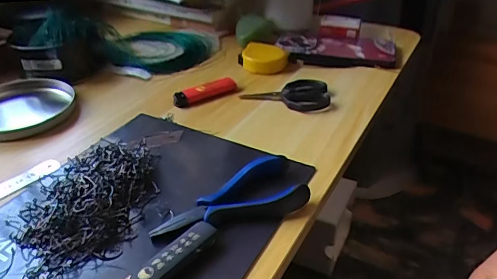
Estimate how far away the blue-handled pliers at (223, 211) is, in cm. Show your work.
Edge pixels: (152, 229), (305, 204)
Real size across the line of sight ≈ 12.0 cm
Size in pixels = sqrt((305 - 152)^2 + (229 - 204)^2) = 155 px
Focal length ≈ 410 px
Distance = focal length * real size / size in pixels = 410 * 12.0 / 155 = 31.7 cm
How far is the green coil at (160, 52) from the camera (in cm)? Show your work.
Edge pixels: (107, 52), (213, 52)
Real size across the line of sight ≈ 14.9 cm
Size in pixels = 213 - 107 = 106 px
Distance = focal length * real size / size in pixels = 410 * 14.9 / 106 = 57.6 cm
